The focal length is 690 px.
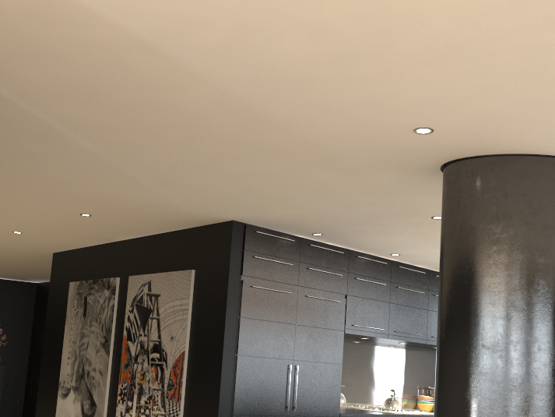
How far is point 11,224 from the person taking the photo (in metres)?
7.17

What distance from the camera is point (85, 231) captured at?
287 inches

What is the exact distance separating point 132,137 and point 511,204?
224 centimetres

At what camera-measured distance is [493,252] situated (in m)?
3.95

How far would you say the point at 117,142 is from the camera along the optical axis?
426 centimetres

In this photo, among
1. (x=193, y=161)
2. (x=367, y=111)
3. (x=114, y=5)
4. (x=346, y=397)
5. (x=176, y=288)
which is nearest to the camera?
(x=114, y=5)

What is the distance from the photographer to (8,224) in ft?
23.4

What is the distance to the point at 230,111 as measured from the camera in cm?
366

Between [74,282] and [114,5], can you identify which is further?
[74,282]

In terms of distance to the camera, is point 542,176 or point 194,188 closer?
point 542,176

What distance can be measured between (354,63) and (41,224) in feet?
16.1

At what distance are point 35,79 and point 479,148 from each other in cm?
241

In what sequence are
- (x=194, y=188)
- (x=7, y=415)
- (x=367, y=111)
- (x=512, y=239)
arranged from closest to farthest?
(x=367, y=111) → (x=512, y=239) → (x=194, y=188) → (x=7, y=415)

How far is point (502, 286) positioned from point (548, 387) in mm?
599

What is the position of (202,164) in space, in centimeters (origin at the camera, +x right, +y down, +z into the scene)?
(-50, -29, 462)

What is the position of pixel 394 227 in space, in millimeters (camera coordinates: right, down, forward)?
(1023, 169, 6108)

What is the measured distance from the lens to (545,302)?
384cm

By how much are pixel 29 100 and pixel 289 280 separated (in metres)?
3.50

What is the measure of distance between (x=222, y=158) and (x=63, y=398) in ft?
15.8

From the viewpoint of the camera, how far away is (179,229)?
683cm

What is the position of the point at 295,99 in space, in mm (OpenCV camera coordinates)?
(85, -528, 3449)

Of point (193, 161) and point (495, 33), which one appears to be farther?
point (193, 161)

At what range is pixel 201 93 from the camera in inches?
135
